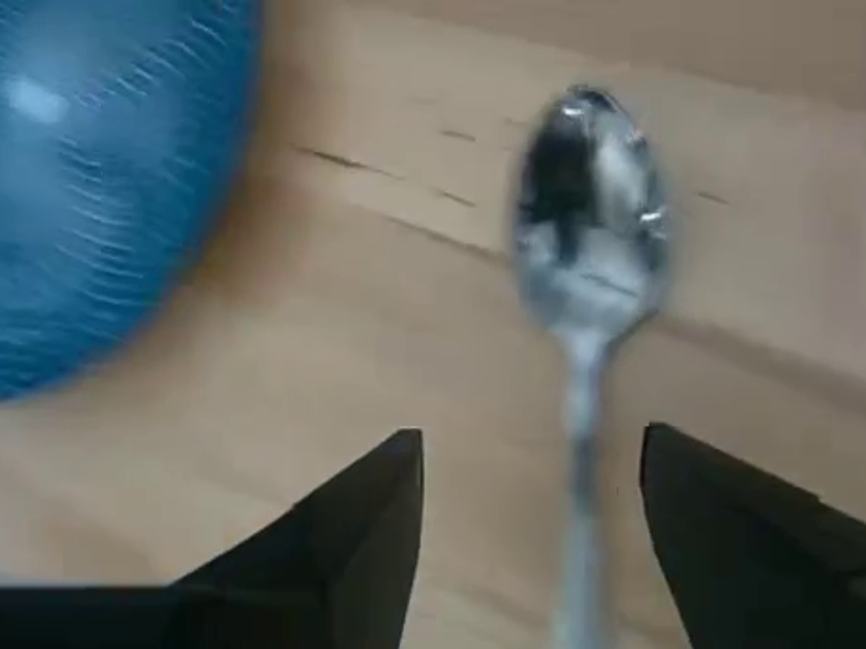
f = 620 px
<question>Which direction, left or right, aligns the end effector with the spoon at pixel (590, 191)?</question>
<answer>right</answer>
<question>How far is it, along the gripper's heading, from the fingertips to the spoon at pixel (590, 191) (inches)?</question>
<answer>2.5</answer>
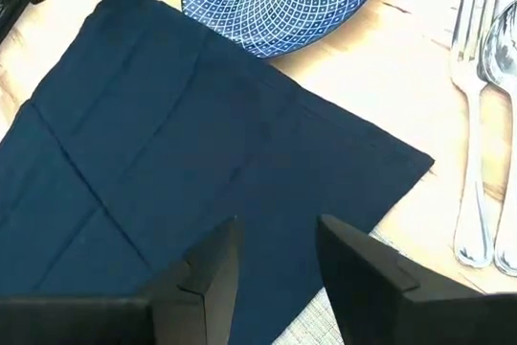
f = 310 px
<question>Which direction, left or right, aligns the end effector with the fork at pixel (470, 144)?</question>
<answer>right</answer>
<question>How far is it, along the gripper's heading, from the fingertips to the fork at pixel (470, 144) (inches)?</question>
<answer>4.5</answer>
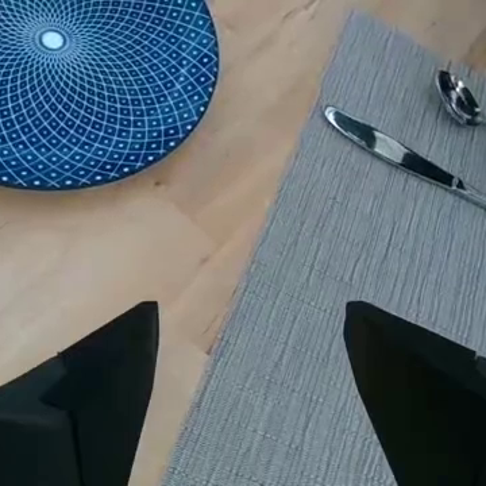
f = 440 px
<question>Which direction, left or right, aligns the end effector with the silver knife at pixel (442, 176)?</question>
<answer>right</answer>
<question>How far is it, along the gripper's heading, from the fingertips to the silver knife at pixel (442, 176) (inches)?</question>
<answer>9.7</answer>
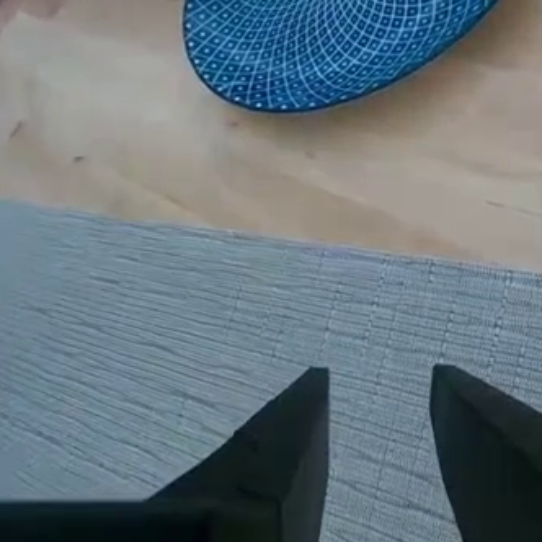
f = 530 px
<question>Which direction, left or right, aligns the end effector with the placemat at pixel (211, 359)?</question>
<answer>left</answer>
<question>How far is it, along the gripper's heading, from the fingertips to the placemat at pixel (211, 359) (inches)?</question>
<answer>5.7</answer>
